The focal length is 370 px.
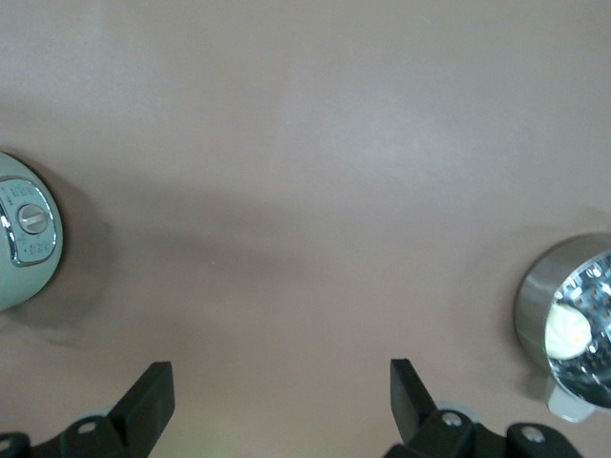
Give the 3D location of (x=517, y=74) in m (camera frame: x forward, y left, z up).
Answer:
(0.499, -0.286, 0.212)

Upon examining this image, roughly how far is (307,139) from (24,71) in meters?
0.425

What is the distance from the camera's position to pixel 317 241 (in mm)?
557

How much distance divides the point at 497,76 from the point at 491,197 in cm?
16.5

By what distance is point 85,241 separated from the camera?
577 millimetres

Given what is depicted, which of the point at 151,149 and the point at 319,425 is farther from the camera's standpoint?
the point at 319,425

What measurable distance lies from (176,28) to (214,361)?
506mm

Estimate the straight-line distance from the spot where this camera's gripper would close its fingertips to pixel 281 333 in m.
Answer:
0.438

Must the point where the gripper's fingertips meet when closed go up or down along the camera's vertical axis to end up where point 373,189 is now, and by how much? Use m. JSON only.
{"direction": "up", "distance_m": 0.120}

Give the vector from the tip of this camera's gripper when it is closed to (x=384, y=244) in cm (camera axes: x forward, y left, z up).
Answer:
(38.8, -12.5, 3.8)

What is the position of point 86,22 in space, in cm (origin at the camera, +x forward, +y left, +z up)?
(51.6, 31.3, 29.4)

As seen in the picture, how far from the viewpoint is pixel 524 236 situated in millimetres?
539

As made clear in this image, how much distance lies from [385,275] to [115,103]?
0.473 meters

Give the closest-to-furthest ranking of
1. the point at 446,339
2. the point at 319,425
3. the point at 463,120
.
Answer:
the point at 463,120, the point at 446,339, the point at 319,425

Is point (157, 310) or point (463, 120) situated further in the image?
point (157, 310)

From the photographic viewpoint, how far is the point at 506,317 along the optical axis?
0.563 m

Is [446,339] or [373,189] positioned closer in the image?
[373,189]

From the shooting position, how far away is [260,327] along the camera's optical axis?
23.13 inches

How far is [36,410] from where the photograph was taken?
2.097 feet

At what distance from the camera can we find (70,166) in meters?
0.555

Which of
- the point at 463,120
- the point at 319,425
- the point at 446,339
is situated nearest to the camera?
the point at 463,120

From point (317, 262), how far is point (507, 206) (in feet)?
0.948

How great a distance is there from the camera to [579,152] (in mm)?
513

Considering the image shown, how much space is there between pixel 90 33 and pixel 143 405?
581 mm

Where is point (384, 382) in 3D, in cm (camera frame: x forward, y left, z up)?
(59.4, -12.3, -24.5)

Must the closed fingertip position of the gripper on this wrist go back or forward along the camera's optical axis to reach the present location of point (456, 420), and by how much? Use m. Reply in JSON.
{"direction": "back", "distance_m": 0.061}

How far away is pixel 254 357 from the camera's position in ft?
1.961
